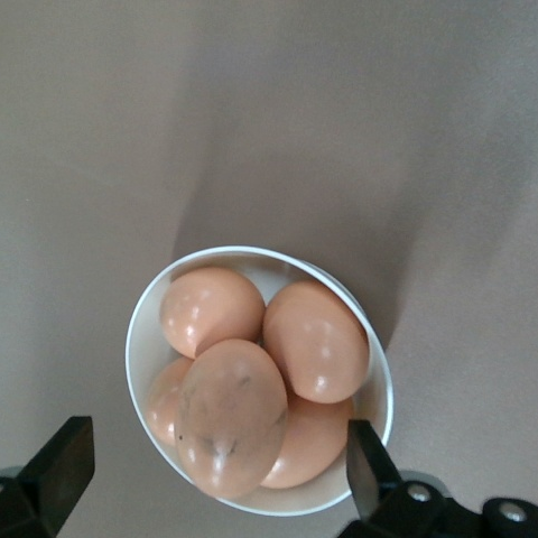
> Compute the offset of the egg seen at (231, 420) from the fingertips (where they meet when closed) in the camera frame, x right, y down, z forward, in cm.
(0.4, -1.1, -2.2)
